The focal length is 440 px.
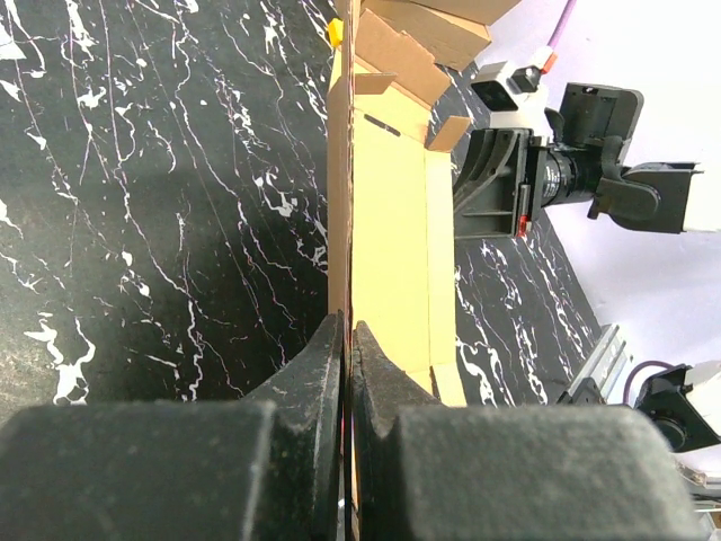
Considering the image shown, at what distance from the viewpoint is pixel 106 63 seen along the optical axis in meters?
0.300

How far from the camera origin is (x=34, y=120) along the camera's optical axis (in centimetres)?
25.8

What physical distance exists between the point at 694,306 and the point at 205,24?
30.65 inches

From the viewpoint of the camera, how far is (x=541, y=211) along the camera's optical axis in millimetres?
728

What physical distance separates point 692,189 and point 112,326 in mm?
471

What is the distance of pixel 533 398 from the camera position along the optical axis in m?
0.520

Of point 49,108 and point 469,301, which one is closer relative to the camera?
point 49,108

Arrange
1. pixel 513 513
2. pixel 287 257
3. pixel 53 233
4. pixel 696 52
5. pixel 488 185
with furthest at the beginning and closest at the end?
1. pixel 696 52
2. pixel 488 185
3. pixel 287 257
4. pixel 53 233
5. pixel 513 513

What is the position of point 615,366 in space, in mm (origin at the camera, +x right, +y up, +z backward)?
(430, -152, -715)

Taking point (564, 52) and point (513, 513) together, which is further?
point (564, 52)

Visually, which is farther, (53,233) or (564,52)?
(564,52)

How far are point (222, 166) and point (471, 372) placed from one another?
313mm

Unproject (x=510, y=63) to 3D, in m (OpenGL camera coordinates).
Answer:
(0.143, 0.190, -0.397)

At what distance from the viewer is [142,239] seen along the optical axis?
0.277 metres

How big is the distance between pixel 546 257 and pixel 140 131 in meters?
0.590

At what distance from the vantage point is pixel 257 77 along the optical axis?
15.45 inches

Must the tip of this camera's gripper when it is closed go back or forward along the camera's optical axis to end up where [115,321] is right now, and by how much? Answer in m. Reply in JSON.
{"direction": "forward", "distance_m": 0.102}

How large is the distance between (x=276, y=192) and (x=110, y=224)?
0.437 ft

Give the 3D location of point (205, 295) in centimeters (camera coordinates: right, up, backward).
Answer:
(-9.7, -1.5, -29.3)

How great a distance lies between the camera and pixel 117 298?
0.256 meters

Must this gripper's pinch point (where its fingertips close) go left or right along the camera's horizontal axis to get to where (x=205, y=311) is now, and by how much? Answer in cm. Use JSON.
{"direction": "left", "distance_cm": 9.4}

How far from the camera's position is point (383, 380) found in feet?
0.297

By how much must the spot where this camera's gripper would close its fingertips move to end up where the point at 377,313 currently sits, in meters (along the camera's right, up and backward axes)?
(0.020, -0.011, -0.175)

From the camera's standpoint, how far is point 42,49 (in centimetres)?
27.4

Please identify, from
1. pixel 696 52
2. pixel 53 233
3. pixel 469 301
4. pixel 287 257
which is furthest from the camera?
pixel 696 52

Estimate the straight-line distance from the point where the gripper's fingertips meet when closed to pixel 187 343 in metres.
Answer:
0.162

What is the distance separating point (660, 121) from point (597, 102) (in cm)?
32.9
